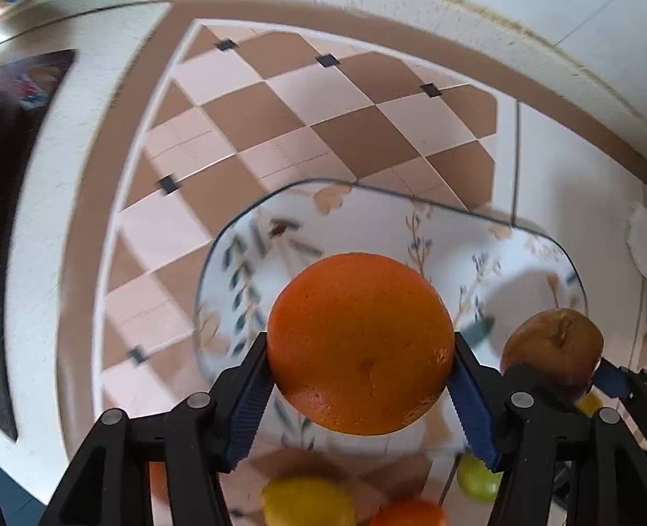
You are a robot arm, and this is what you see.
The distance from the camera to the spot at pixel (426,313) is 0.094 m.
The estimated distance from the spot at pixel (496,415) to the spot at pixel (344,138) is 0.186 m.
The distance from the camera to the spot at pixel (117,221) comes out to 0.188 m.
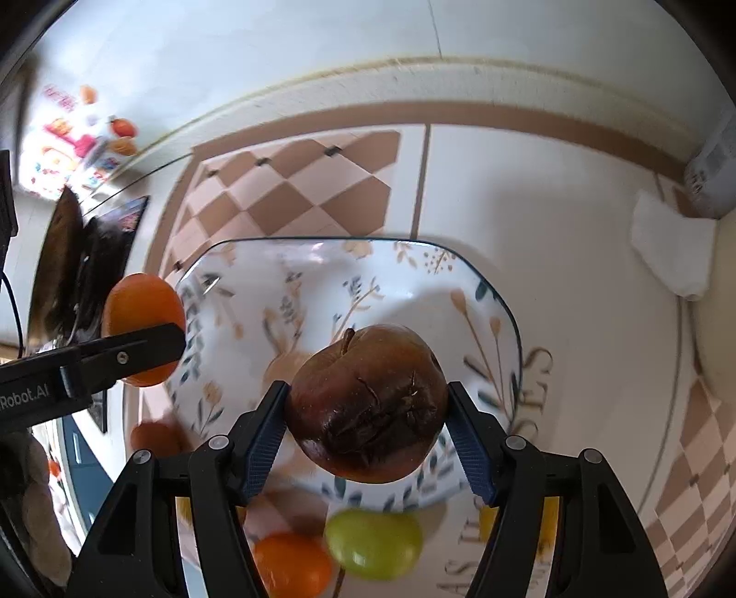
The distance from the camera to the spot at pixel (574,450) is 0.130 m.
The estimated distance from the spot at pixel (204,419) to the spot at pixel (574,450) is 0.272 m.
The distance from the camera to the spot at pixel (517,395) comes out to 0.125 m.
